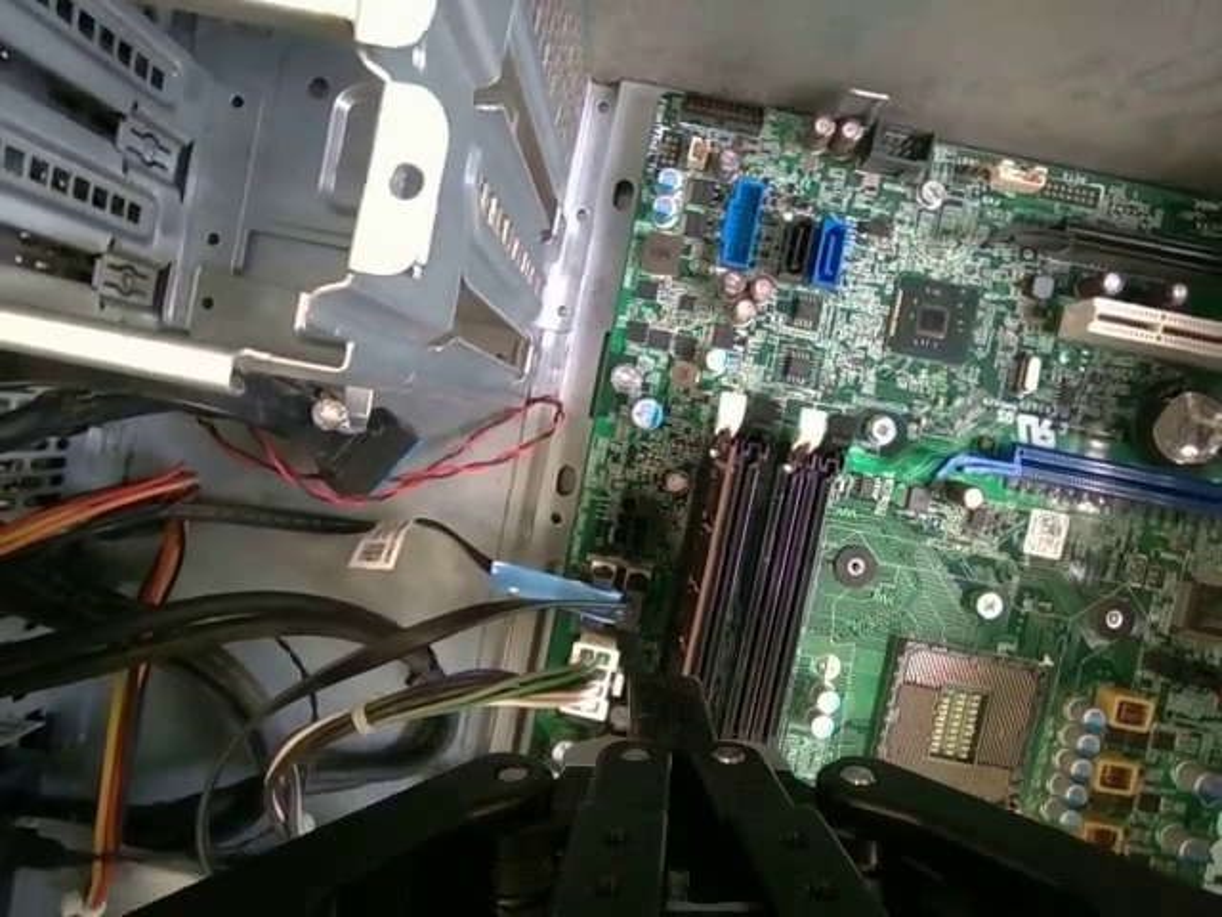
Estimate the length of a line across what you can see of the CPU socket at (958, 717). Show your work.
True span ≈ 4.2 cm
Edges: (887, 700), (1031, 736)
Apparent span = √((1031 − 887)² + (736 − 700)²) = 148 px
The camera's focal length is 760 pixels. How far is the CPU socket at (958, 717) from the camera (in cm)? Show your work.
Depth = focal length × true span / apparent span = 760 × 4.2 / 148 = 21.6 cm
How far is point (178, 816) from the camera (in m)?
0.199
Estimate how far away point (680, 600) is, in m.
0.205
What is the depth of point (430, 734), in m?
0.224
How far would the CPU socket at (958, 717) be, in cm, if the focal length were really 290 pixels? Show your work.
Depth = focal length × true span / apparent span = 290 × 4.2 / 148 = 8.2 cm
